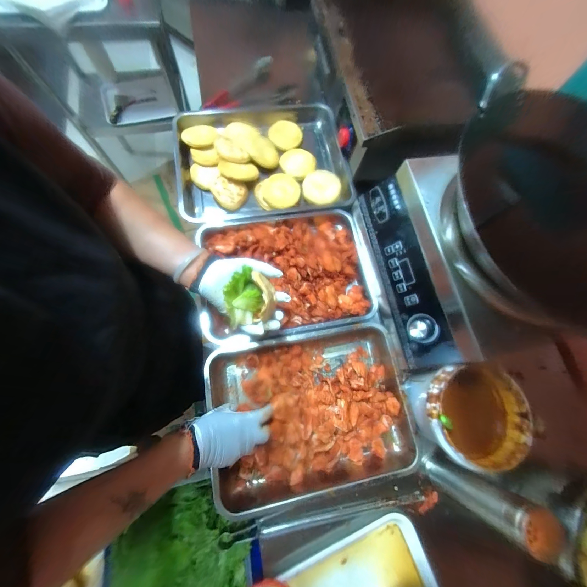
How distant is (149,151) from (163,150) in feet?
0.386

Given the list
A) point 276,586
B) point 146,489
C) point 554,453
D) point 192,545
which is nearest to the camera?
point 146,489

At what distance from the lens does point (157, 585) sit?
1.503 ft

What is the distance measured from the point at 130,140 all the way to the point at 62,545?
262.7cm

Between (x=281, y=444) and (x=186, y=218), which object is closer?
(x=281, y=444)

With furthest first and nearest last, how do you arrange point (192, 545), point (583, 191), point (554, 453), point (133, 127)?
point (133, 127) → point (583, 191) → point (554, 453) → point (192, 545)

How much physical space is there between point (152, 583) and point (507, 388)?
0.767 metres

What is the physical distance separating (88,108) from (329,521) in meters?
2.392

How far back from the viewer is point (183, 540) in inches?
19.93

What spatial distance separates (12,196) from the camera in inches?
7.43

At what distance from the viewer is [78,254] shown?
0.766 feet

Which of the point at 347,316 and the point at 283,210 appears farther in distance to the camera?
the point at 283,210

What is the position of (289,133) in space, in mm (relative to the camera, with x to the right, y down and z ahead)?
(-13, -540, 835)

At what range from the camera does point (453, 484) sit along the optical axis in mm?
482

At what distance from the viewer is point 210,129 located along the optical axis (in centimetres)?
74.4

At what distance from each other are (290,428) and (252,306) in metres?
0.274

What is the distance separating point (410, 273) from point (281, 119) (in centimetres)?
71.6

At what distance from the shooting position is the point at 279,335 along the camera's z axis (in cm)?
53.8

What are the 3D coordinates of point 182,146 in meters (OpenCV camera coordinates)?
(-0.320, -0.422, 0.712)

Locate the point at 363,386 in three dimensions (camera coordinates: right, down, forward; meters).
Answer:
(0.152, 0.202, 0.540)

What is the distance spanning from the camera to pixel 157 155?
216.9cm

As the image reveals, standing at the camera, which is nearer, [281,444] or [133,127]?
[281,444]

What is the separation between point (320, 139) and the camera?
3.165 ft
